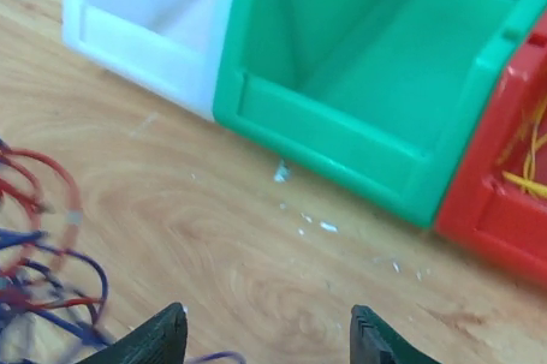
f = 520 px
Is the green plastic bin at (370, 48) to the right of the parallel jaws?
yes
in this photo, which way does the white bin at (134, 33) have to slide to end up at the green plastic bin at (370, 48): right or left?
right
